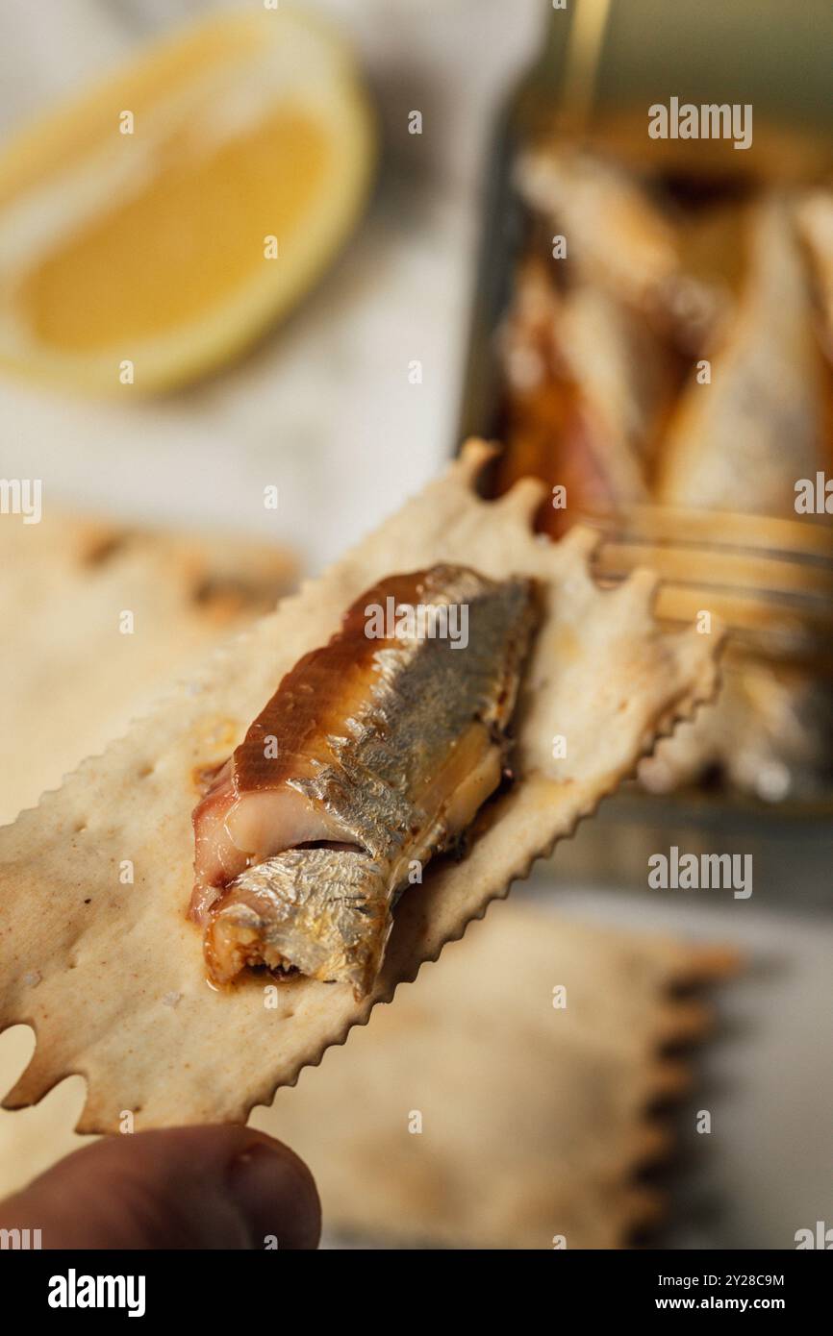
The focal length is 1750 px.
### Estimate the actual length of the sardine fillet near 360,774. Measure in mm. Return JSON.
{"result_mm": 60}

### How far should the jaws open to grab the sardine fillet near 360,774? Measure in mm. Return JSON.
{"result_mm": 28}

